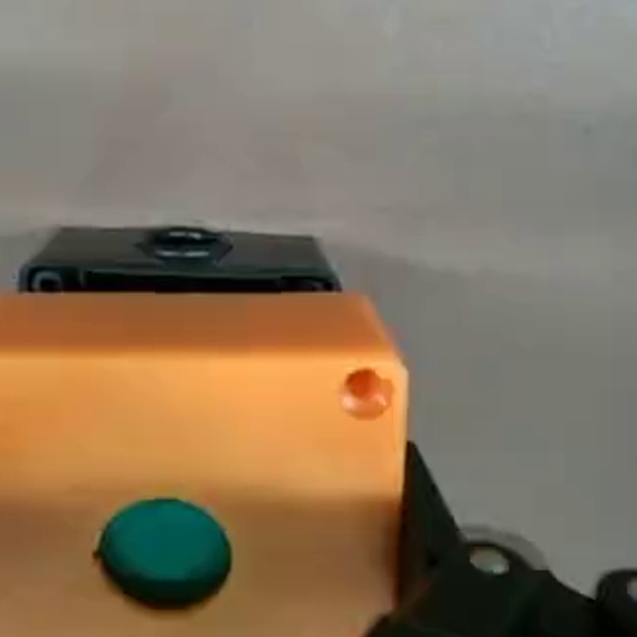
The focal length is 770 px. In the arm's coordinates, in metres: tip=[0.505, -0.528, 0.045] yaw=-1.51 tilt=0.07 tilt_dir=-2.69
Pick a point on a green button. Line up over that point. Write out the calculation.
Green button: pixel (168, 551)
Going straight down, the gripper lands at: (181, 458)
Error right in the image ≈ -0.001 m
Error up in the image ≈ 0.004 m
Image right, in the arm's axes = (cos(yaw), sin(yaw)) = (cos(-1.51), sin(-1.51)) = (0.061, -0.998)
Image up, in the arm's axes = (-sin(yaw), cos(yaw)) = (0.998, 0.061)
Move = error right · image right + error up · image up = -0.001 · (0.061, -0.998) + 0.004 · (0.998, 0.061) = (0.004, 0.001) m
Target = tip + move = (0.505, -0.528) + (0.004, 0.001) = (0.509, -0.527) m
Distance to move = √(0.004² + 0.001²) = 0.004 m
Lined up to begin with (within 0.02 m)? 0.004 < 0.02, so yes
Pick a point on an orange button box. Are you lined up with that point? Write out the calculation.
Orange button box: pixel (160, 417)
Going straight down, the gripper lands at: (181, 458)
Error right in the image ≈ -0.001 m
Error up in the image ≈ 0.026 m
Image right, in the arm's axes = (cos(yaw), sin(yaw)) = (cos(-1.51), sin(-1.51)) = (0.061, -0.998)
Image up, in the arm's axes = (-sin(yaw), cos(yaw)) = (0.998, 0.061)
Move = error right · image right + error up · image up = -0.001 · (0.061, -0.998) + 0.026 · (0.998, 0.061) = (0.026, 0.003) m
Target = tip + move = (0.505, -0.528) + (0.026, 0.003) = (0.531, -0.525) m
Distance to move = √(0.026² + 0.003²) = 0.026 m
Lined up (within 0.02 m)? 0.026 ≥ 0.02, so no
